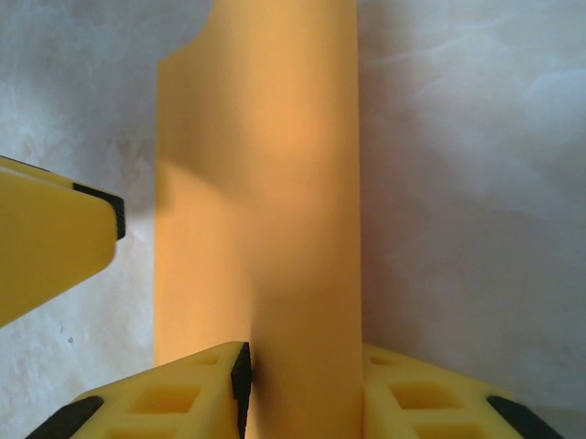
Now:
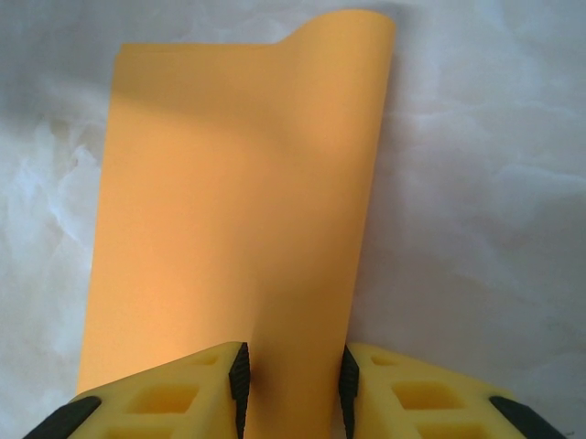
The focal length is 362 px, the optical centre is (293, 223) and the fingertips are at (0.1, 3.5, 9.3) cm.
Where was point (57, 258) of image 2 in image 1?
[131, 260]
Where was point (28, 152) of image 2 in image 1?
[104, 173]
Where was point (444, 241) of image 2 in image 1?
[478, 176]
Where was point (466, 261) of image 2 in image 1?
[508, 192]
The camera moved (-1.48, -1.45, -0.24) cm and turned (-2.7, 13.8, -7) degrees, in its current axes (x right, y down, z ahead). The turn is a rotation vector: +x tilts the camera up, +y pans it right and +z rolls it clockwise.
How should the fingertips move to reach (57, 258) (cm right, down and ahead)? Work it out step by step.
Same point in image 1: (131, 260)
Lens distortion: small
With the camera's turn undone = (131, 260) rotated by (2.7, -13.8, 7) degrees = (9, 218)
Parallax in x = 9 - 57 = -48 px
Pixels from centre = 9 - 293 = -284 px
Depth = (focal length * move right - pixels from centre * move ahead) / parallax = (362 * (-1.48) - (-284) * (-0.24)) / (-48) = (-535.76 - 68.16) / (-48) = -603.92 / (-48) = 12.6 cm
Right of the camera = (x - centre x) * depth / focal length = (57 - 293) * 12.6 / 362 = -8.2 cm
Down from the camera = (y - centre y) * depth / focal length = (258 - 223) * 12.6 / 362 = 1.2 cm
Offset = (right, down, depth) - fingertips = (-8.2, 1.2, 12.6) - (0.1, 3.5, 9.3) = (-8.3, -2.3, 3.3) cm
Between the fingers? no
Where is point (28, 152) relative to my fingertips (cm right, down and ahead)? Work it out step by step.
Same point in image 1: (104, 173)
Lens distortion: small
With the camera's turn undone = (104, 173) rotated by (2.7, -13.8, 7) degrees = (-18, 112)
Parallax in x = -18 - 28 = -46 px
Pixels from centre = -18 - 293 = -311 px
Depth = (focal length * move right - pixels from centre * move ahead) / parallax = (362 * (-1.48) - (-311) * (-0.24)) / (-46) = (-535.76 - 74.64) / (-46) = -610.4 / (-46) = 13.3 cm
Right of the camera ~ -9.9 cm
Down from the camera ~ -2.7 cm
Offset = (right, down, depth) - fingertips = (-9.9, -2.7, 13.3) - (0.1, 3.5, 9.3) = (-10.0, -6.2, 4.0) cm
Between the fingers? no
